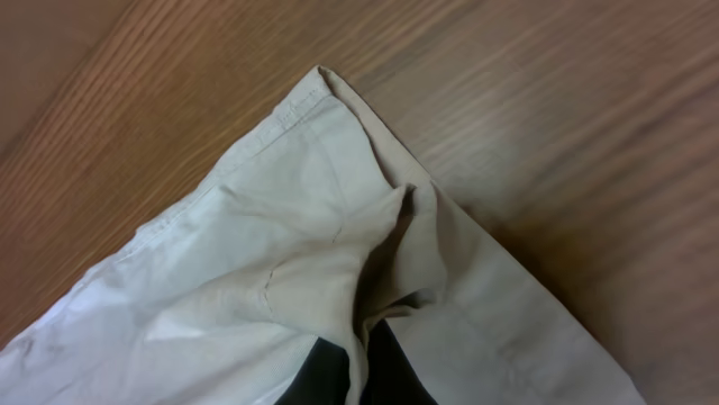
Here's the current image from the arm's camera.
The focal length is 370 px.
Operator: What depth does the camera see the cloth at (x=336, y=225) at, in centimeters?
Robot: Its depth is about 21.0cm.
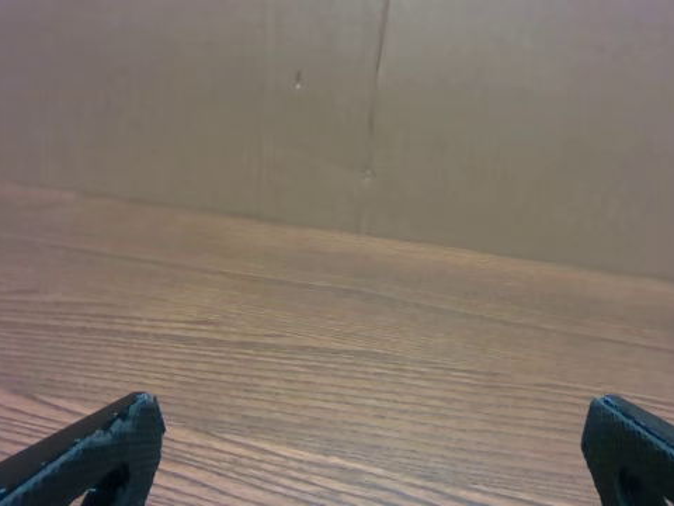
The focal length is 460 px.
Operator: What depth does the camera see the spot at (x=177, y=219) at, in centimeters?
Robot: Its depth is about 65.9cm.
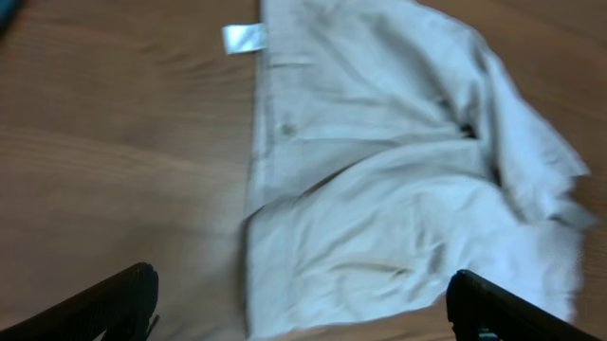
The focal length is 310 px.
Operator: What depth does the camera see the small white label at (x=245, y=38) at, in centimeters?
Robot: Its depth is about 37.4cm.
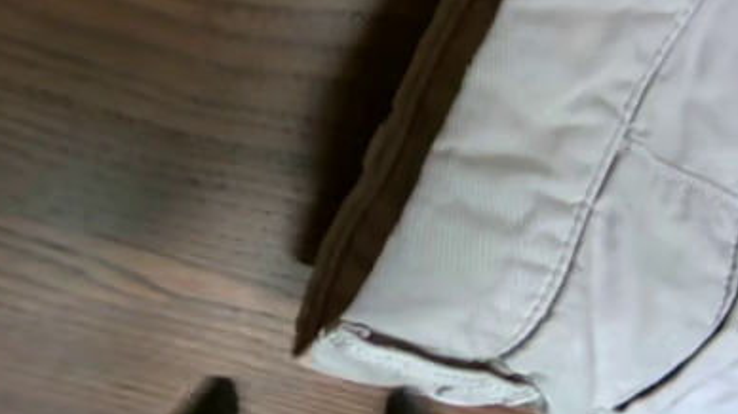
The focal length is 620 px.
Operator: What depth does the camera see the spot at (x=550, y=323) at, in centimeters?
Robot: Its depth is about 14.5cm.
